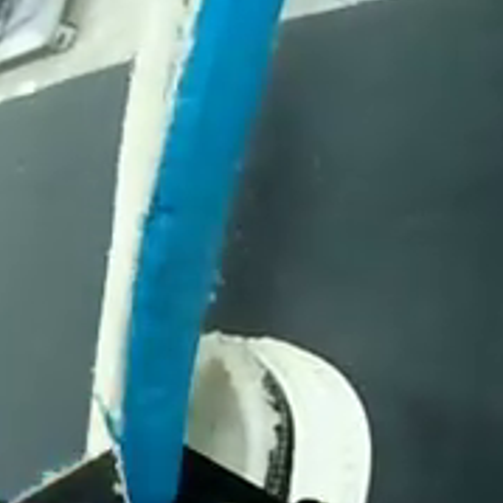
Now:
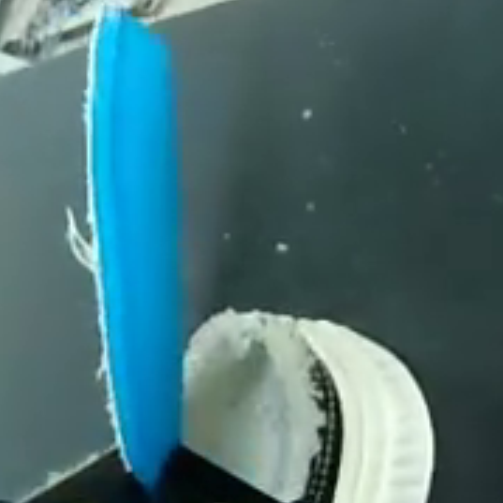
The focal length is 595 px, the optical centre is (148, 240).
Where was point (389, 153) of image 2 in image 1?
[307, 190]
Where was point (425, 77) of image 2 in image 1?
[336, 122]
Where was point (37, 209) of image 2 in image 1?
out of view
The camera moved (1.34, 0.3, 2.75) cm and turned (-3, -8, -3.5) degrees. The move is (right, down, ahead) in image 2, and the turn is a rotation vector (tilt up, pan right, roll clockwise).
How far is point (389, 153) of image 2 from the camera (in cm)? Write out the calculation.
In image 1: (307, 190)
Lens distortion: too large to triangulate
Depth by eye ≈ 18.4 cm
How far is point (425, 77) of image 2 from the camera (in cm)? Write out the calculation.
In image 1: (336, 122)
Lens distortion: too large to triangulate
Depth by eye ≈ 17.7 cm
